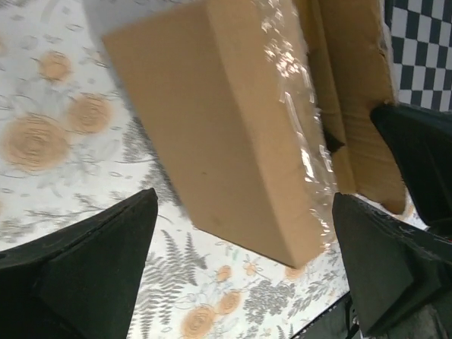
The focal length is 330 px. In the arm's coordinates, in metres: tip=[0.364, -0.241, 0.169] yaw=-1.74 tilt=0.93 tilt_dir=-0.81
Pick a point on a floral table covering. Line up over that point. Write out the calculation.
Floral table covering: pixel (39, 148)
Spot straight below the gripper: (129, 156)
Offset right in the picture ≈ -0.063 m
Offset up in the picture ≈ 0.012 m
Picture right, in the arm's axes = (cos(yaw), sin(yaw)) = (cos(-1.74), sin(-1.74)) = (-0.168, -0.986)
Picture up, in the arm's axes = (-sin(yaw), cos(yaw)) = (0.986, -0.168)
Move = offset right × picture right + offset up × picture up = -0.063 × (-0.168, -0.986) + 0.012 × (0.986, -0.168) = (0.022, 0.060) m
Goal = tip + move = (0.364, -0.241) + (0.022, 0.060) = (0.386, -0.181) m
Length of the move = √(0.022² + 0.060²) = 0.064 m
Lined up already (within 0.02 m)? 0.064 ≥ 0.02, so no
